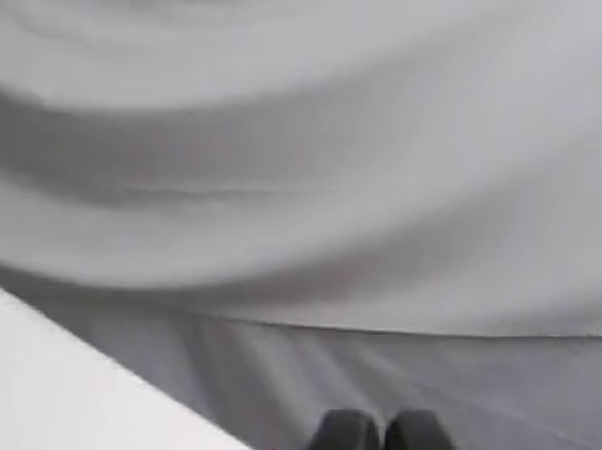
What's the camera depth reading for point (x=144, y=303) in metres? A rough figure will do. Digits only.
1.5

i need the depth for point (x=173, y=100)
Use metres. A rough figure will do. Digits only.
1.3

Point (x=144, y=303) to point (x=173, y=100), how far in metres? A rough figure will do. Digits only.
0.3

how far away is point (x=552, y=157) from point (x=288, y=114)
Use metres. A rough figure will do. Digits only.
0.3

